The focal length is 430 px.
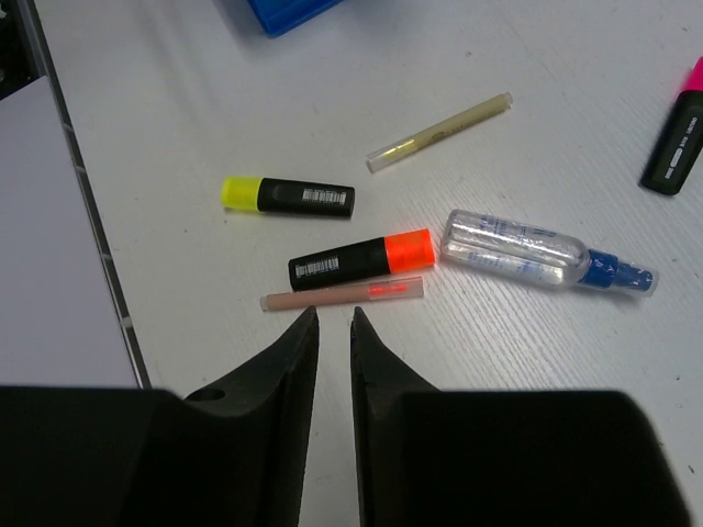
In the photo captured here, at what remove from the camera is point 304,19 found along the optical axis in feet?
1.267

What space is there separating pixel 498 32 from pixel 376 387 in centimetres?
36.5

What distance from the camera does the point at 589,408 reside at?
1.29 inches

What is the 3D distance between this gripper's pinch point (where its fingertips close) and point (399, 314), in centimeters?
16.0

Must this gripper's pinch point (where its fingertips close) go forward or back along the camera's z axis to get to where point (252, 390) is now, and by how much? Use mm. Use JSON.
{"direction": "back", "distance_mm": 70}

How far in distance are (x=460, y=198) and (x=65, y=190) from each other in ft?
1.136

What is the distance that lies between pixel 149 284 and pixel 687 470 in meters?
0.387

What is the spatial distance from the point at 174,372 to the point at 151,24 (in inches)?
13.55

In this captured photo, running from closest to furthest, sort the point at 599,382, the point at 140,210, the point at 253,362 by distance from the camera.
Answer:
1. the point at 253,362
2. the point at 599,382
3. the point at 140,210

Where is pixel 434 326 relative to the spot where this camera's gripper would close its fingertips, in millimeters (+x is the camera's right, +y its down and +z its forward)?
(63, 22, 148)

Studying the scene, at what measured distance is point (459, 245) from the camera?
28.7cm

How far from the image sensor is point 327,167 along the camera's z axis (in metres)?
0.345

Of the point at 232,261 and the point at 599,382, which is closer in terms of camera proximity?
the point at 599,382

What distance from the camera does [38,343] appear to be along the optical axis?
13.67 inches

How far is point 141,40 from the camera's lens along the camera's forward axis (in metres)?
0.421

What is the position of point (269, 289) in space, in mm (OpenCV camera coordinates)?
(-62, 15, 326)

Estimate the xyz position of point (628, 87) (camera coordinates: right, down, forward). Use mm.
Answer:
(207, -137, 318)

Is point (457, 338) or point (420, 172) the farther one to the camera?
point (420, 172)

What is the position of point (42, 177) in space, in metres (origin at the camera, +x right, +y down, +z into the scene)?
(-0.286, -0.086, 0.393)

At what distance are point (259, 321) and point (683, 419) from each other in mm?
281

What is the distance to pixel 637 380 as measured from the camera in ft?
0.873

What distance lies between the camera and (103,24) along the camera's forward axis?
17.17 inches

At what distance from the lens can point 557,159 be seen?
1.027 ft

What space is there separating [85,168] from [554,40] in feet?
1.375

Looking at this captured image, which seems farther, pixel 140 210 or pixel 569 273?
pixel 140 210

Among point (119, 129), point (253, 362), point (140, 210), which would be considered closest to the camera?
point (253, 362)

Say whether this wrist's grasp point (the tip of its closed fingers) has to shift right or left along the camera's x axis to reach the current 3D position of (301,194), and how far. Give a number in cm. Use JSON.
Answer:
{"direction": "left", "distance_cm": 3.2}
